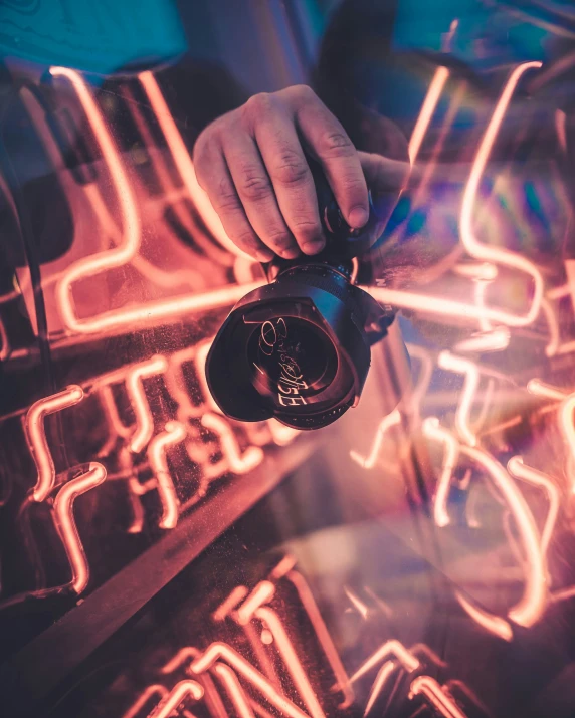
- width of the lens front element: 4.6 cm
